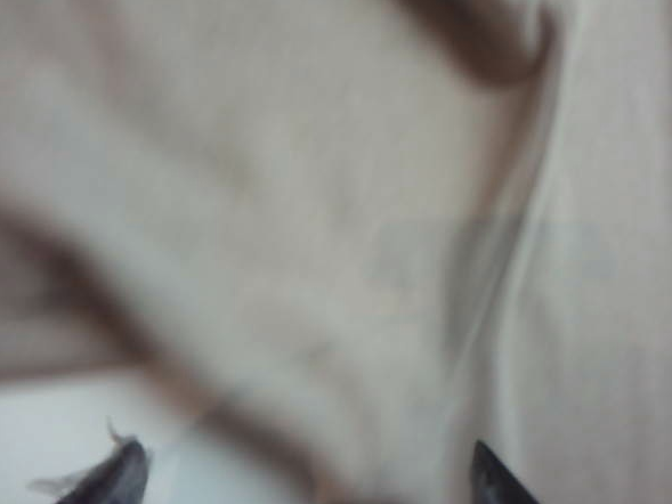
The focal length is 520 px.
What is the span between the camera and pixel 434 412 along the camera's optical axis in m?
0.173

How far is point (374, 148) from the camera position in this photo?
0.182 meters

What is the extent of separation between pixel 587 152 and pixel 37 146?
0.195 meters

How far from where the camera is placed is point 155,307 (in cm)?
14.9

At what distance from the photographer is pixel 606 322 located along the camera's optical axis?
20.0 cm

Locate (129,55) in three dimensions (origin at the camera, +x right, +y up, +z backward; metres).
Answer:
(-0.062, 0.059, -0.158)

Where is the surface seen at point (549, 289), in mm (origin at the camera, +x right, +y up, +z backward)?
(81, -14, -195)

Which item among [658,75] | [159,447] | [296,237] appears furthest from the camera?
[658,75]

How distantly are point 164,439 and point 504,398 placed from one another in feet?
0.369

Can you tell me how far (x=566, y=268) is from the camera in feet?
0.653

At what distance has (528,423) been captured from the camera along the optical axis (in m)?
0.183

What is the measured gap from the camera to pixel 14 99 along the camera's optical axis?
145mm

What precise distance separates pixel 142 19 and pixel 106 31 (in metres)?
0.011

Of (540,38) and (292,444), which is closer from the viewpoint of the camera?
(292,444)

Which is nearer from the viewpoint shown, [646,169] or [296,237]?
[296,237]

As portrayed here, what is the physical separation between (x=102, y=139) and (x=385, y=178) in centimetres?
8.9

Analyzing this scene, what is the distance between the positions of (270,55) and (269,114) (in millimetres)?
21

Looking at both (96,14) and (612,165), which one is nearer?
(96,14)

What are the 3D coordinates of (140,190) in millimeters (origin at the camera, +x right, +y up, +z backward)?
(-56, 18, -153)

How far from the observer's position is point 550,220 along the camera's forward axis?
19.9 centimetres

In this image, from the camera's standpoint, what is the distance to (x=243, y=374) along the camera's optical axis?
0.154 m

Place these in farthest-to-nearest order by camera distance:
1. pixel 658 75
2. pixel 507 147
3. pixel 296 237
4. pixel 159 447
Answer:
pixel 658 75
pixel 507 147
pixel 296 237
pixel 159 447

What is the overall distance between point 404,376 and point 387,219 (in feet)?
0.176
